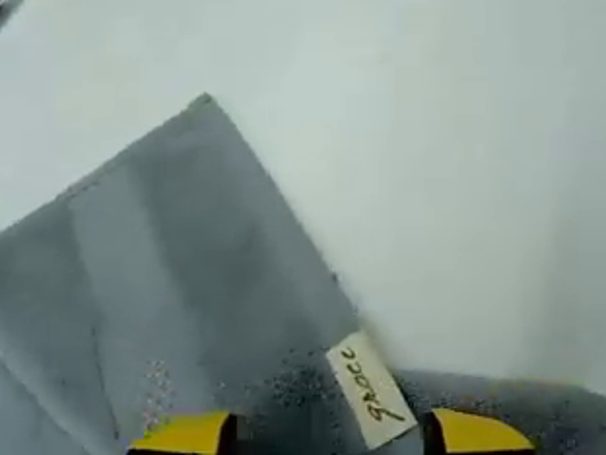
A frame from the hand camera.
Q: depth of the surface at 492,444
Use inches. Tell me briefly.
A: The surface at 492,444 sits about 3.0 in away.
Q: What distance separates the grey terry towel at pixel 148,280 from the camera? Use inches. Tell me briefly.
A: Looks like 6.8 in.
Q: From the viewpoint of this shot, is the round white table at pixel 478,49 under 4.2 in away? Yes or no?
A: No
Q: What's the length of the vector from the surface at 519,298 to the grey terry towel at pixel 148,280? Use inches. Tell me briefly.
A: Roughly 6.1 in.
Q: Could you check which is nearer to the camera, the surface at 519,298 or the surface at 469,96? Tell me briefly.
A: Pretty sure it's the surface at 519,298.
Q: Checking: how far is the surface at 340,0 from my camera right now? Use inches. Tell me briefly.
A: About 8.4 in.
